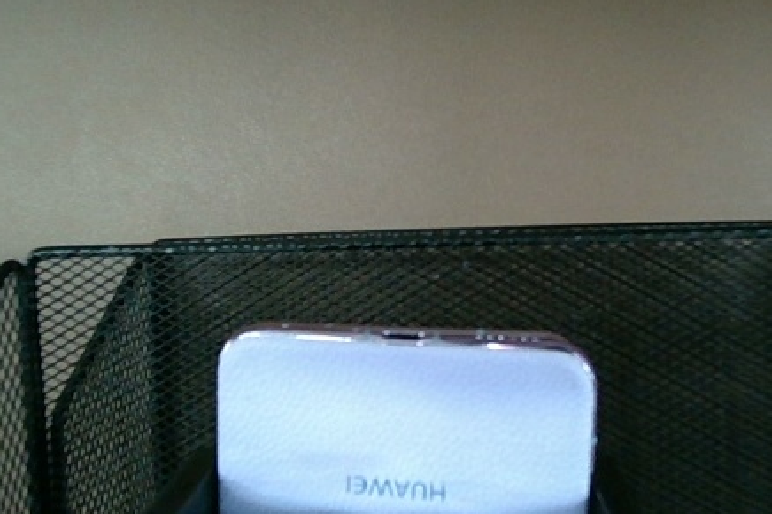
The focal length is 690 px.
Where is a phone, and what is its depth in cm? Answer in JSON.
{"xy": [406, 470], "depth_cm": 13.6}
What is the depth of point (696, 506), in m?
0.25
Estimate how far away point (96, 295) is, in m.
0.22
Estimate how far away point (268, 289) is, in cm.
25.4
